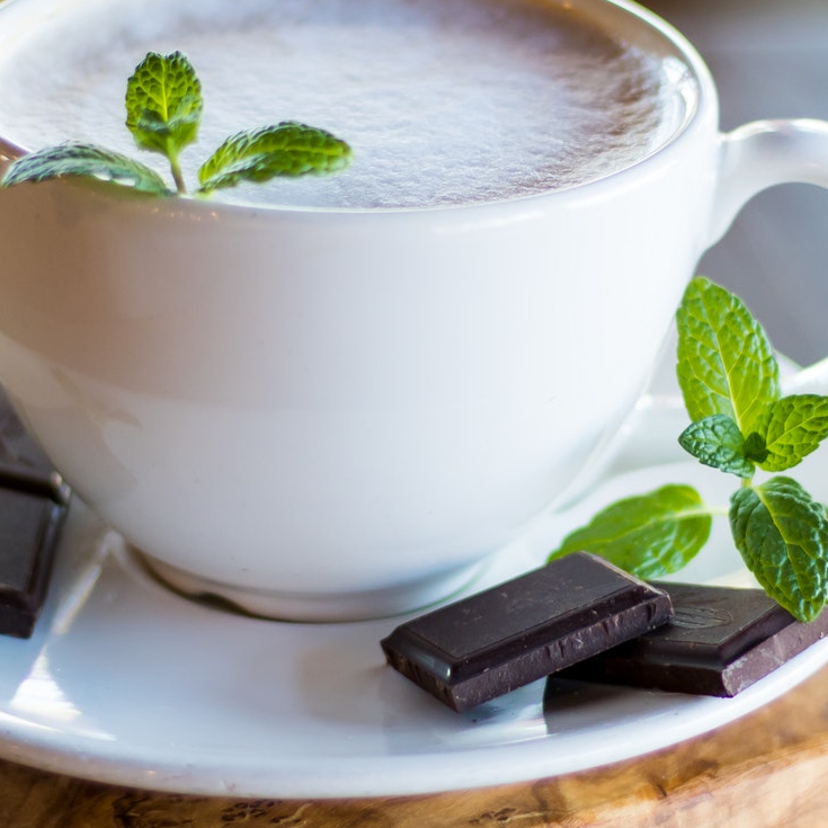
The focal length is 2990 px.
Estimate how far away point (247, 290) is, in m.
0.36
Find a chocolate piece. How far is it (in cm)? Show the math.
Location: (523, 630)
Opposite edges: (393, 669), (659, 590)
Span in the image = √((659 - 393)² + (669 - 590)²) = 277 px
Physical span ≈ 3.5 cm
Depth = focal length × physical span / span in the image = 2990 × 3.5 / 277 = 37.8 cm
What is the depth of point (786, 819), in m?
0.39
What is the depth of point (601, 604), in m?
0.38
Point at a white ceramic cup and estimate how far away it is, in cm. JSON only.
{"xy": [374, 322], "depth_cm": 36.1}
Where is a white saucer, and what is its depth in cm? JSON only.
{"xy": [185, 651], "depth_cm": 39.1}
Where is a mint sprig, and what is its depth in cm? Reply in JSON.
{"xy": [756, 508], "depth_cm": 39.3}
